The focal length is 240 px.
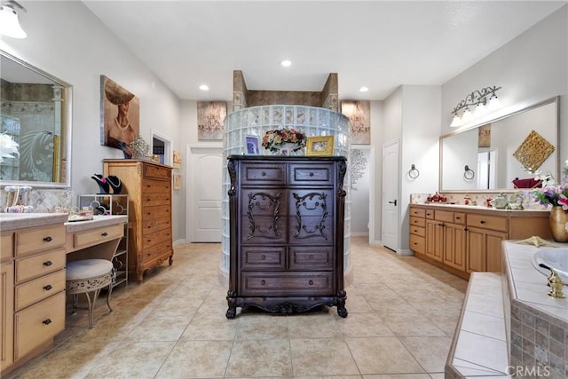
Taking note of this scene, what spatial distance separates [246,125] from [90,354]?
2324 mm

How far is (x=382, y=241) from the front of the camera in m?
5.00

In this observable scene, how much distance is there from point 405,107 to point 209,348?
14.9 feet

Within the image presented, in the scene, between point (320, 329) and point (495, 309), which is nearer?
point (495, 309)

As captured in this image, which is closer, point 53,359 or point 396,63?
point 53,359

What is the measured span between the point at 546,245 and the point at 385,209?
285cm

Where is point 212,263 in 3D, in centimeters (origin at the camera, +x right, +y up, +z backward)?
(-110, -114, -373)

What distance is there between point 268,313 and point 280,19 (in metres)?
3.08

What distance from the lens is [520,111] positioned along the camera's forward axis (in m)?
2.89

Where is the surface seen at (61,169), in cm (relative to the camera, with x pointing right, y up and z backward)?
(-203, 19, -221)

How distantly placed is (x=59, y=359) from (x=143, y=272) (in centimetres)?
133

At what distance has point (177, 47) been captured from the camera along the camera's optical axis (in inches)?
128

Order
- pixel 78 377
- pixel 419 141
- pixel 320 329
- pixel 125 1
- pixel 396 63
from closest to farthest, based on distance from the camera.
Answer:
1. pixel 78 377
2. pixel 320 329
3. pixel 125 1
4. pixel 396 63
5. pixel 419 141

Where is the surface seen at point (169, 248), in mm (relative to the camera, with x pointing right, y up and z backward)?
(-1651, -848, -3500)

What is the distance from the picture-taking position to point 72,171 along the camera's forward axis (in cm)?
235

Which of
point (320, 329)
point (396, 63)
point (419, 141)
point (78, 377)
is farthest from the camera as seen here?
point (419, 141)

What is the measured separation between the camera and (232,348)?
1680 mm

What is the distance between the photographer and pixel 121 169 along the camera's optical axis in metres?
2.78

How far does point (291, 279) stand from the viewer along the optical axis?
209 centimetres

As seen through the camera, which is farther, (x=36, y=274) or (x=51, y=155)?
(x=51, y=155)

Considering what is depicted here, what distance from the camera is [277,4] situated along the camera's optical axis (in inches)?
99.0

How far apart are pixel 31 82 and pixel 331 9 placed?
111 inches

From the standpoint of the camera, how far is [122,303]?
234 cm
